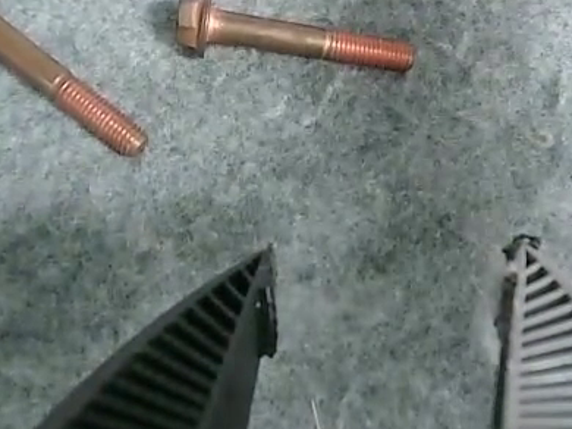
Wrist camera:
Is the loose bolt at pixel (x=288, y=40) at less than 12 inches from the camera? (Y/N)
Y
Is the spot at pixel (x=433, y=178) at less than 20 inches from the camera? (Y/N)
Y
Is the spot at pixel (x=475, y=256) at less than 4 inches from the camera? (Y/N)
N
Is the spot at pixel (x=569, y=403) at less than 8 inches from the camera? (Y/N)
Y
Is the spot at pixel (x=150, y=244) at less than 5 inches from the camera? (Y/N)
N
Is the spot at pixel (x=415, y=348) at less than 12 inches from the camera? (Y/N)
Y
